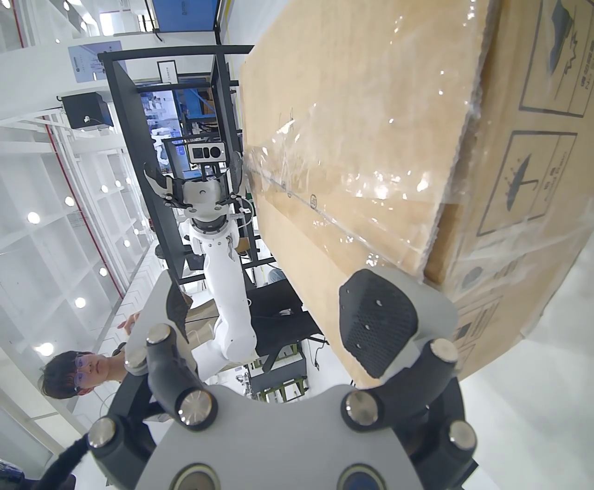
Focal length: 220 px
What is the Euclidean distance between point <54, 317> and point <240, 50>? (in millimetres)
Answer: around 3995 millimetres
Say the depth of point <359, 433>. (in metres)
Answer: around 0.050 metres
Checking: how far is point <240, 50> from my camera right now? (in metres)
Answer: around 0.662 metres
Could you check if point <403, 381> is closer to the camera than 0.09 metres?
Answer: yes
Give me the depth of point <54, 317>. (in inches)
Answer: around 111.3 inches
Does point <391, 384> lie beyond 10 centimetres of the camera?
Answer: no
